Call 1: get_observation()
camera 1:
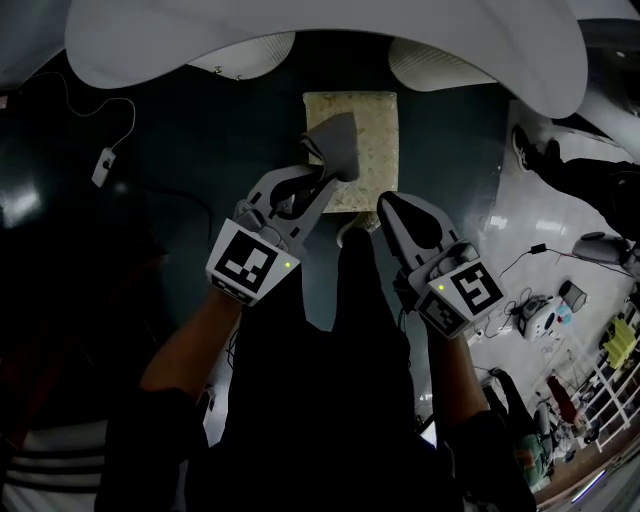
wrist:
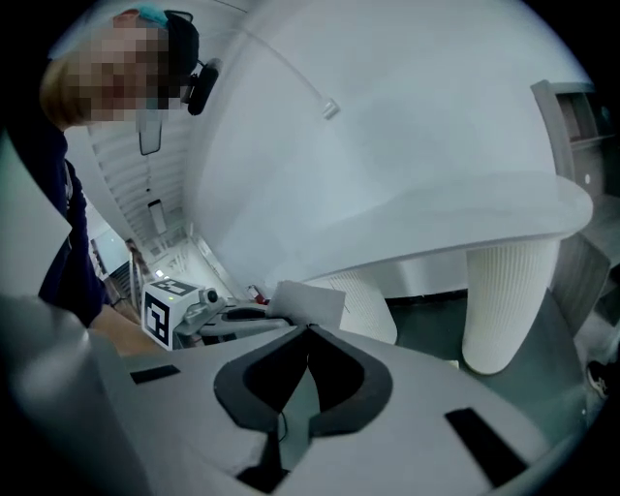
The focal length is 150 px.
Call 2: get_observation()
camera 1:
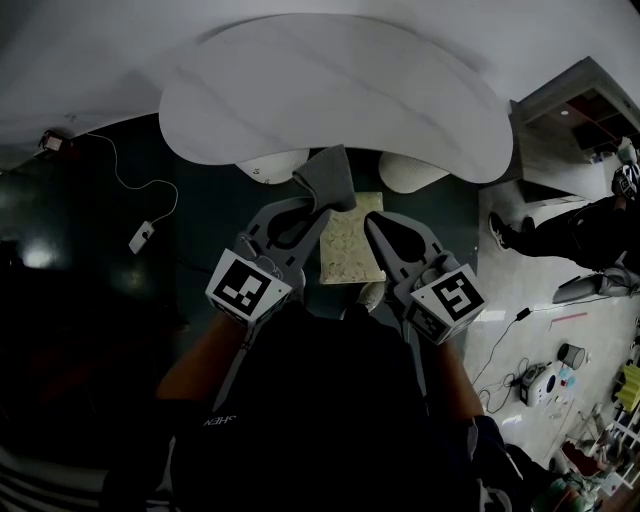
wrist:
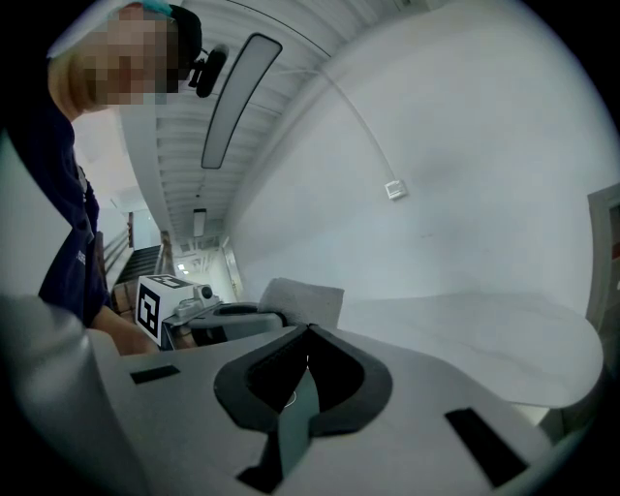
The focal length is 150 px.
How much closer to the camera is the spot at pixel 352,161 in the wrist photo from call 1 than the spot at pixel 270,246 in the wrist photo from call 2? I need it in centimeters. 95.4
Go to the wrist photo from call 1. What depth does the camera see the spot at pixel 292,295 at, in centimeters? 17.8
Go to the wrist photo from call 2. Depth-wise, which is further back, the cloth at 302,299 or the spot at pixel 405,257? spot at pixel 405,257
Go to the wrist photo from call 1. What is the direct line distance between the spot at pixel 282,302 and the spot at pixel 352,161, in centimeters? 75.0
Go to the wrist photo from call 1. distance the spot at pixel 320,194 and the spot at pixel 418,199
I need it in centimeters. 53.6
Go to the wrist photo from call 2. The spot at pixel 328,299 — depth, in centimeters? 18.2
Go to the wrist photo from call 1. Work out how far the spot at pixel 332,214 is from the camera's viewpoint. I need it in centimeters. 88.1
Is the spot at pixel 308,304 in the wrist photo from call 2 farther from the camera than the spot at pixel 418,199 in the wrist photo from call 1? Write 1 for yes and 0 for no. 0
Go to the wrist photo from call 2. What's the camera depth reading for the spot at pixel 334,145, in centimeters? 82.5
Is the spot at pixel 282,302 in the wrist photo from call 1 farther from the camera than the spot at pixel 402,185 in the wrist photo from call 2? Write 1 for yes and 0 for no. 0
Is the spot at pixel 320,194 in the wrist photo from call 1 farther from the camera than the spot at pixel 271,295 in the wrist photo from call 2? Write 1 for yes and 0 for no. 1
